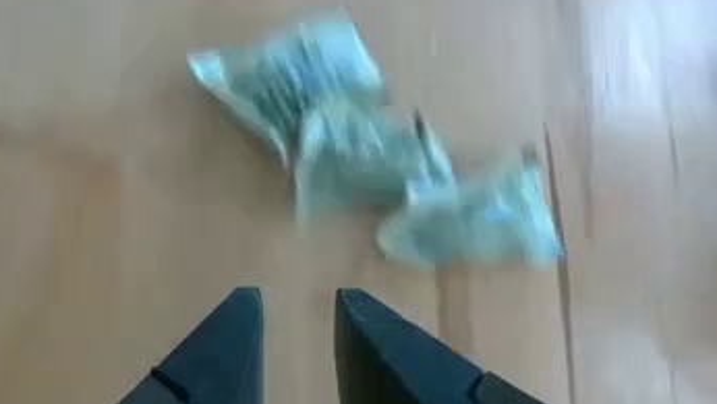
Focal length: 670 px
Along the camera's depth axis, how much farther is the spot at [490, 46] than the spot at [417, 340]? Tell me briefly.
Close to 13.6 cm.
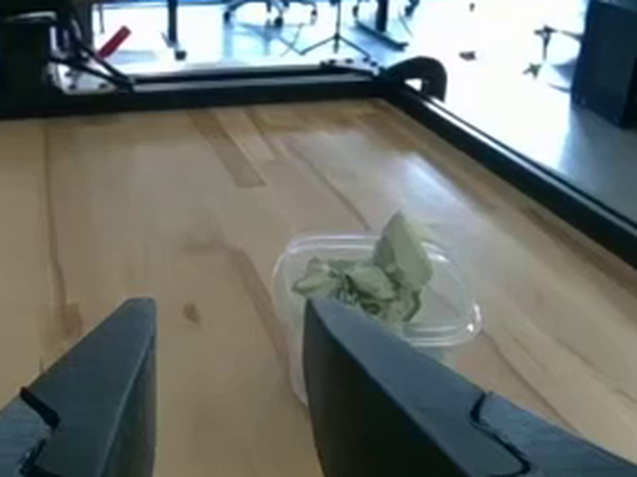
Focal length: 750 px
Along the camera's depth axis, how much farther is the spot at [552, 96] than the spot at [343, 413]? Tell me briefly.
Close to 392.2 cm.
